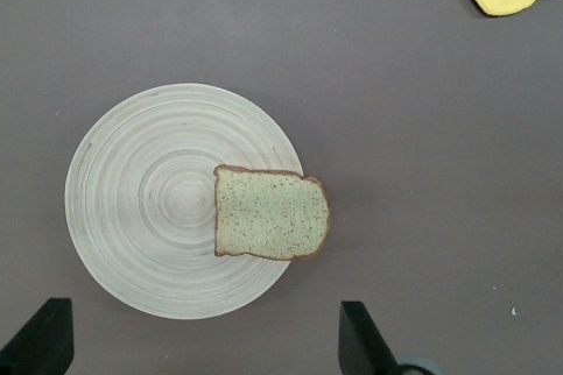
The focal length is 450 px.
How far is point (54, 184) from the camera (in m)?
0.591
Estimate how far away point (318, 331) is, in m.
0.616
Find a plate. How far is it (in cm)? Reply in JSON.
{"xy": [146, 204], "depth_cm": 58.4}
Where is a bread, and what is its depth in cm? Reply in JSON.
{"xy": [271, 213], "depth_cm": 55.0}
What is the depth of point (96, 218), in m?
0.569
